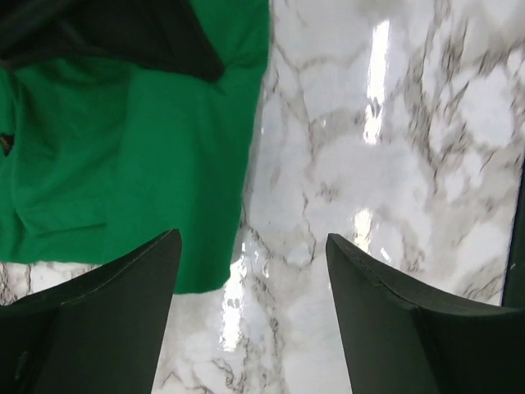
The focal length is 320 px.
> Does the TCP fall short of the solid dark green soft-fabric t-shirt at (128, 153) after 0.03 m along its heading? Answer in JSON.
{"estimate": true}
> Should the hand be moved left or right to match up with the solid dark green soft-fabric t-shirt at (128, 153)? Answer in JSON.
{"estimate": "left"}
